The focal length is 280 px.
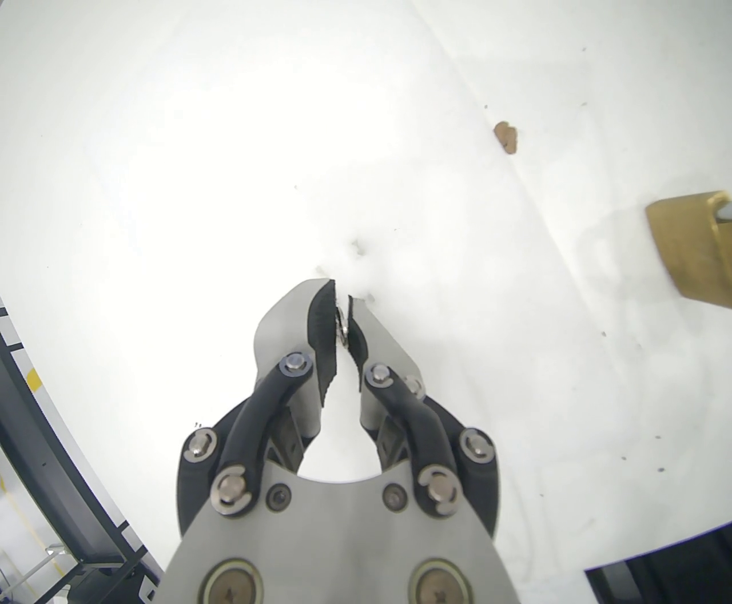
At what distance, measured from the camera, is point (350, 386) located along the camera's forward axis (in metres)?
0.156

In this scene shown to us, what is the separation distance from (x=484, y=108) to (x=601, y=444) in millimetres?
173

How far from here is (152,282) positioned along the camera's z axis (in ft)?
0.592

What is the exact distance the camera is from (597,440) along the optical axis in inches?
5.11

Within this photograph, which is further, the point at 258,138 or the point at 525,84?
the point at 258,138

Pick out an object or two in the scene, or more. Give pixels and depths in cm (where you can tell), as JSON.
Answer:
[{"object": "brass padlock", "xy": [689, 251]}, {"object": "white table", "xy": [172, 171], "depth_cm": 16.0}, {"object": "small metal key", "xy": [343, 333]}]

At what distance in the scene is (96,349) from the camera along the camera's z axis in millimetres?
208

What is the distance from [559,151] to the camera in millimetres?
112

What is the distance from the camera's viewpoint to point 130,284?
0.185 metres

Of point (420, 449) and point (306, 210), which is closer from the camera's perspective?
point (420, 449)

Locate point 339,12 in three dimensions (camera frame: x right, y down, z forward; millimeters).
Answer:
(-3, -140, 121)

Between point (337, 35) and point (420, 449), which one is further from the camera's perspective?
point (337, 35)

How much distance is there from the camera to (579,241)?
117mm

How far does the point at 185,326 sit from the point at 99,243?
3.51 inches

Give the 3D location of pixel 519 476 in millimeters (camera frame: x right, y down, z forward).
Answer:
(94, 93, 143)

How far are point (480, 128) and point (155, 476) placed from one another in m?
0.328

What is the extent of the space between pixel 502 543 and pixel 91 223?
13.41 inches

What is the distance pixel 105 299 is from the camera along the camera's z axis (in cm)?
19.5
